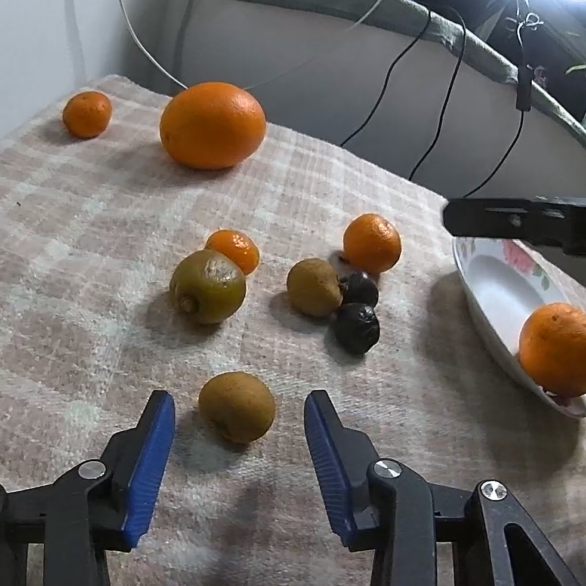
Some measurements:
Moving the plate at pixel (x=495, y=300) away from the photo's centre by pulling: which side is the puller on, left or right?

right

Hit the plate at pixel (x=495, y=300) from its left side, as seen in the image: would it move toward the picture's middle?

no

